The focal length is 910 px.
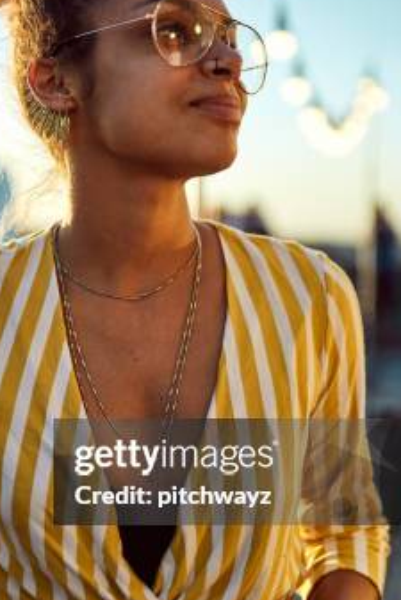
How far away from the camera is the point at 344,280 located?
1547mm

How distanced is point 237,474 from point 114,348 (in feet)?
0.95

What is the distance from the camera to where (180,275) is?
61.7 inches

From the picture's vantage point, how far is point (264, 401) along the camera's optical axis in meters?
1.41

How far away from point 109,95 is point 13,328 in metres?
0.42

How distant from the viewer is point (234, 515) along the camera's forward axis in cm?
135

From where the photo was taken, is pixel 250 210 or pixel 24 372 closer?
pixel 24 372

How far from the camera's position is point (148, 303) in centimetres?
154

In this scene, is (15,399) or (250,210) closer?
(15,399)

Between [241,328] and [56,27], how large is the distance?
0.63 meters

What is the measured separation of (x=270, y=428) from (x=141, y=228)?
0.41 m

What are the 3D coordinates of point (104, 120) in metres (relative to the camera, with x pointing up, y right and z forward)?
(0.30, -0.16, 1.50)

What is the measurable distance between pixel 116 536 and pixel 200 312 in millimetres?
414

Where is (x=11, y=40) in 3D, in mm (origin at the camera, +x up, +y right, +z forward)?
(500, -362, 1731)

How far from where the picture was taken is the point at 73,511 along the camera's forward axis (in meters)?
1.29

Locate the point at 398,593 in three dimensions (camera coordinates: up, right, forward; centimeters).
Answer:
(-173, 116, 550)

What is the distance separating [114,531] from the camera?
1.28 m

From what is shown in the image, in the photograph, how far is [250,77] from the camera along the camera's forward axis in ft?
5.53

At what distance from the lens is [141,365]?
4.86 feet

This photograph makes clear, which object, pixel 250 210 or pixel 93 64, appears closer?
pixel 93 64

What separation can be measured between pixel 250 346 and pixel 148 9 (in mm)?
572
